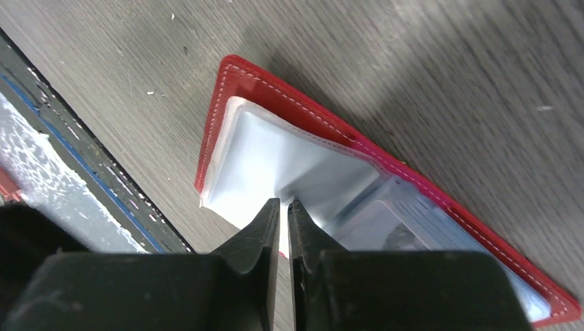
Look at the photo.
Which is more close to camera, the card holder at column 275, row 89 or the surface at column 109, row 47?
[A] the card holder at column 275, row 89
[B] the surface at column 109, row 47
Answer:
[A] the card holder at column 275, row 89
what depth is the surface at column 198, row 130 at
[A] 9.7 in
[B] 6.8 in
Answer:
[B] 6.8 in
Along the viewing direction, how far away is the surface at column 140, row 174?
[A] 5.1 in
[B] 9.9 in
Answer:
[B] 9.9 in
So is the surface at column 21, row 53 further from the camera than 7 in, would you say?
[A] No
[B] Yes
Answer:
[B] Yes
